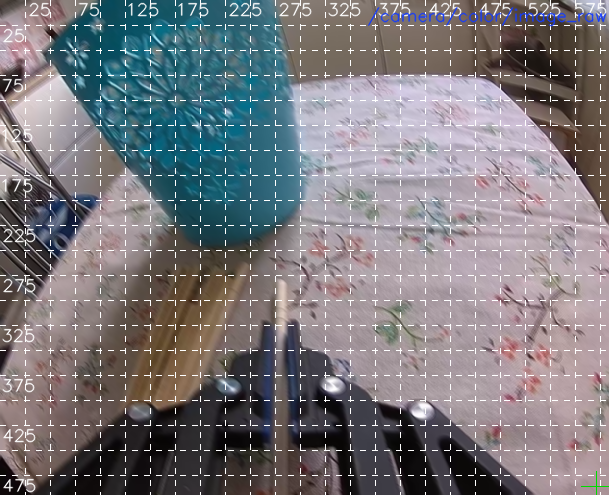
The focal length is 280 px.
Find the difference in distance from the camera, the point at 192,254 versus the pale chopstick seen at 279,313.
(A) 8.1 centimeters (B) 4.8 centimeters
(B)
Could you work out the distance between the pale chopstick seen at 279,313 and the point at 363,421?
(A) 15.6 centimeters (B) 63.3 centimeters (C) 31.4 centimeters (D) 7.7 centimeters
(D)
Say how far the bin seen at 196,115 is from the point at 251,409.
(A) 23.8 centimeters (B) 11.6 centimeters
(B)
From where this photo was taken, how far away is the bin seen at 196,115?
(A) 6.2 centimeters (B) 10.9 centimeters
(B)
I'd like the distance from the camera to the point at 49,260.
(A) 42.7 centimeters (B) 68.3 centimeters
(A)
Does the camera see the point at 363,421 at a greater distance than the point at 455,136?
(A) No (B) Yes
(A)
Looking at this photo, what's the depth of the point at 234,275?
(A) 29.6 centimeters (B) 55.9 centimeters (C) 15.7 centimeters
(C)
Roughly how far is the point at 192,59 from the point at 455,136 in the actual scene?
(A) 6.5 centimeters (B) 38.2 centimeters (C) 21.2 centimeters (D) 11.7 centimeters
(C)
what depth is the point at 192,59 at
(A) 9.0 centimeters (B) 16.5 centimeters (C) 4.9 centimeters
(A)
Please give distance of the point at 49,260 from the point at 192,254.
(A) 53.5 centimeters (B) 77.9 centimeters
(A)
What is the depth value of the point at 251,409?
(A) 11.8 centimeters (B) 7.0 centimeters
(B)
